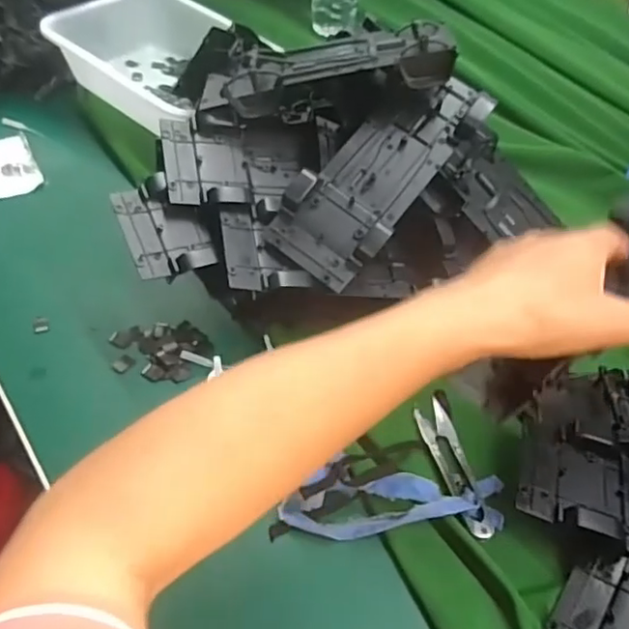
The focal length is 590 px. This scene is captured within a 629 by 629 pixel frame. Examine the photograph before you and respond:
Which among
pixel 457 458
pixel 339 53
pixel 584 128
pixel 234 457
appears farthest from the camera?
pixel 584 128

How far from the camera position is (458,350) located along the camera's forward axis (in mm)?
284

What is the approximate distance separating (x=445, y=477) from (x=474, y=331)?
5.92 inches

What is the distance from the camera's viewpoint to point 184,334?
18.18 inches

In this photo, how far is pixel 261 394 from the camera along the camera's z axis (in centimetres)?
24.7

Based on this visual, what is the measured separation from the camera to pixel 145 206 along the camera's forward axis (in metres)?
0.428

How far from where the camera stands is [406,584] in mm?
352

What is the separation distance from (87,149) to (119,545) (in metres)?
0.514

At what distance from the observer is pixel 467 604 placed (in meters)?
0.345

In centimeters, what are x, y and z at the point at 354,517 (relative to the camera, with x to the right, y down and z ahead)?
(2.4, 12.8, 37.7)

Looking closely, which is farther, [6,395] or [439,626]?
[6,395]

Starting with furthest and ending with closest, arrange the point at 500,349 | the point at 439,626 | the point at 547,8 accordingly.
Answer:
the point at 547,8, the point at 439,626, the point at 500,349

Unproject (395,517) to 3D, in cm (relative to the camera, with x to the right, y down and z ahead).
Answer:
(4.9, 12.5, 36.8)

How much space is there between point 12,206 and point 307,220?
0.309m

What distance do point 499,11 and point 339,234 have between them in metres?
0.715

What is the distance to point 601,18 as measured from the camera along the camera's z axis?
0.937 meters

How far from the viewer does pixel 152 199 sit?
1.419ft

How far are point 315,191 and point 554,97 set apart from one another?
1.628ft

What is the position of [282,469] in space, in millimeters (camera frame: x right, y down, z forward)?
(-14, 68, 262)

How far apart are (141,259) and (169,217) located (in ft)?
0.140

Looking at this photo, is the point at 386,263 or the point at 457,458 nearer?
the point at 457,458

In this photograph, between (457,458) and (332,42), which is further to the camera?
(332,42)

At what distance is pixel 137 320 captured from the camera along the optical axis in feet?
1.547
